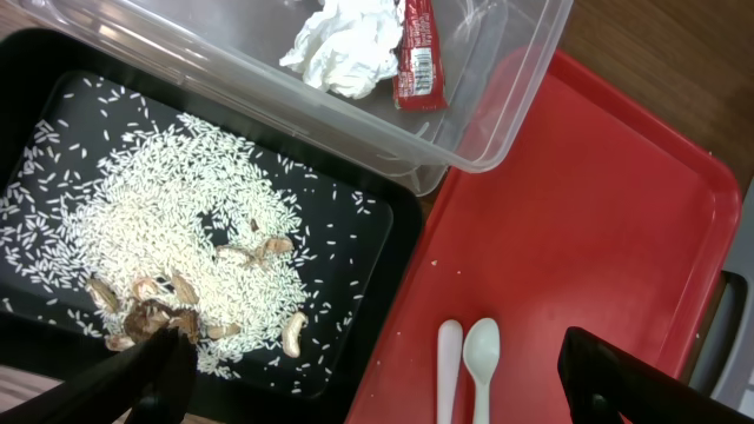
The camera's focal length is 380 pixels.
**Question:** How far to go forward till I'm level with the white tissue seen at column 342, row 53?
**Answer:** 8.3 in along the approach axis.

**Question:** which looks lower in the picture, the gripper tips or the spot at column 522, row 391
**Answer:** In the picture, the spot at column 522, row 391 appears lower than the gripper tips.

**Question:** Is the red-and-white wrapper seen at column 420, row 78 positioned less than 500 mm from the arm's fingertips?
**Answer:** yes

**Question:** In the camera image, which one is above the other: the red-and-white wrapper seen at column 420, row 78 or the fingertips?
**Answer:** In the camera image, the red-and-white wrapper seen at column 420, row 78 is above the fingertips.

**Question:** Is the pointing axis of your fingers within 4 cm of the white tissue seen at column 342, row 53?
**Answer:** no

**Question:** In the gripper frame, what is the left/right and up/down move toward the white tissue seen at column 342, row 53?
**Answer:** It's 0.9 in to the left and 2.2 in up.

